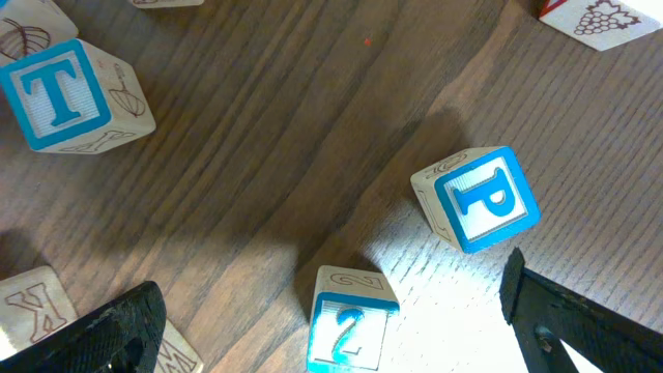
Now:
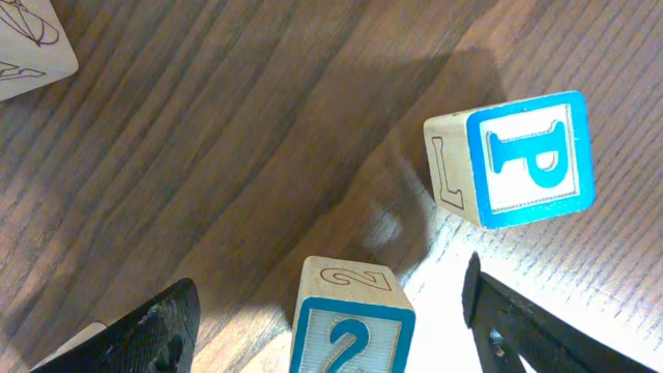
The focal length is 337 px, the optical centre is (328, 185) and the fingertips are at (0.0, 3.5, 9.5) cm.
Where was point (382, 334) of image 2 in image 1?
[375, 319]
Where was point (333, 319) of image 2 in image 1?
[339, 308]
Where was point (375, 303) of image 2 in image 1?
[370, 296]
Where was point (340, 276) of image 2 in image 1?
[345, 279]
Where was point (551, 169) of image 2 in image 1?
[503, 202]
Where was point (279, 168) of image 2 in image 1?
[299, 197]
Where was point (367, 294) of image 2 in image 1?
[364, 291]
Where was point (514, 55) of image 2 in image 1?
[476, 111]
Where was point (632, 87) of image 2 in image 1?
[569, 133]
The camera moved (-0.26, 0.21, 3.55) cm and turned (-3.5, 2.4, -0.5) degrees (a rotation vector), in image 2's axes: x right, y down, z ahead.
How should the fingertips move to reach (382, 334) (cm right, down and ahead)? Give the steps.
Same point in image 1: (375, 319)
Lens distortion: small
Corrected for the turn = (375, 319) rotated by (3.5, -2.4, 0.5) degrees = (359, 295)
Disparity in y = 295 − 334 = -39 px
Pixels from centre = 295 − 185 = 110 px
Depth = (focal length × move down − pixels from centre × move ahead) / disparity = (337 × 0.21 − 110 × 3.55) / (-39) = (70.77 − 390.5) / (-39) = -319.73 / (-39) = 8.2 cm
Right of the camera = (x − centre x) × depth / focal length = (382 − 328) × 8.2 / 337 = 1.3 cm
Down from the camera = (y − centre y) × depth / focal length = (334 − 185) × 8.2 / 337 = 3.6 cm
From the fingertips = (right, down, depth) − fingertips = (1.3, 3.6, 8.2) − (0.0, 3.5, 9.5) = (1.3, 0.1, -1.3) cm
If I closed now, would that point be between the fingertips? yes
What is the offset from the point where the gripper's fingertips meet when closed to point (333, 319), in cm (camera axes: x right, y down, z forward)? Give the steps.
Same point in image 1: (339, 308)
Lens distortion: small
Corrected for the turn = (339, 308) rotated by (3.5, -2.4, 0.5) degrees = (324, 285)
Disparity in y = 285 − 319 = -34 px
Pixels from centre = 285 − 185 = 100 px
Depth = (focal length × move down − pixels from centre × move ahead) / disparity = (337 × 0.21 − 100 × 3.55) / (-34) = (70.77 − 355) / (-34) = -284.23 / (-34) = 8.4 cm
Right of the camera = (x − centre x) × depth / focal length = (333 − 328) × 8.4 / 337 = 0.1 cm
Down from the camera = (y − centre y) × depth / focal length = (319 − 185) × 8.4 / 337 = 3.3 cm
From the fingertips = (right, down, depth) − fingertips = (0.1, 3.3, 8.4) − (0.0, 3.5, 9.5) = (0.1, -0.2, -1.1) cm
If I closed now, would that point be between the fingertips? yes
